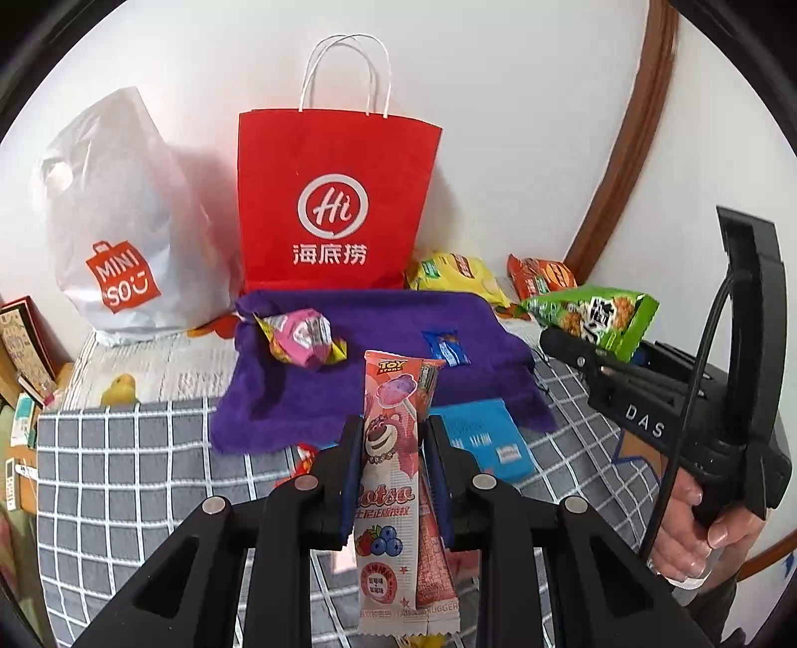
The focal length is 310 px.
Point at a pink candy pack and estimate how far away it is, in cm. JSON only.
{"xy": [304, 337], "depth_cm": 28.8}
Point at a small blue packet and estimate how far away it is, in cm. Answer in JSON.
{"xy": [447, 347], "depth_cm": 39.9}
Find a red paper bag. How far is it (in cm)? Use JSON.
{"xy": [334, 200], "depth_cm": 32.8}
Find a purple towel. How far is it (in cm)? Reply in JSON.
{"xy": [389, 324], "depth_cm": 42.5}
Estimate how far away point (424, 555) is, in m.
0.077
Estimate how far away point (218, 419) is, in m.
0.254
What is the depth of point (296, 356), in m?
0.291
